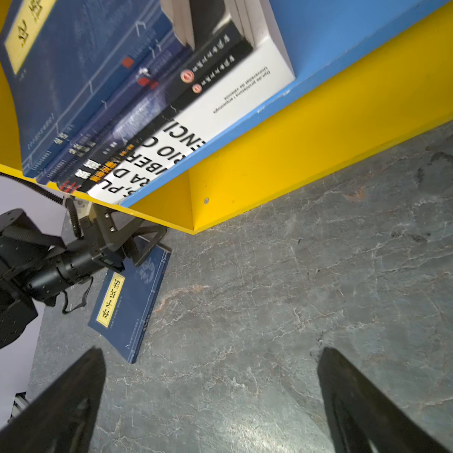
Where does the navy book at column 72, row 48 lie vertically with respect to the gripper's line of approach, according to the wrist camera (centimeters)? up: 10.7
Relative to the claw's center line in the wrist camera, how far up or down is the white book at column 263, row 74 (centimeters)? up: 9.1
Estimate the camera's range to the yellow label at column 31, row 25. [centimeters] 20.5
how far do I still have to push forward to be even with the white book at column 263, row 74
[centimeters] 13.2
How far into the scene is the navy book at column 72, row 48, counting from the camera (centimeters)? 17.8
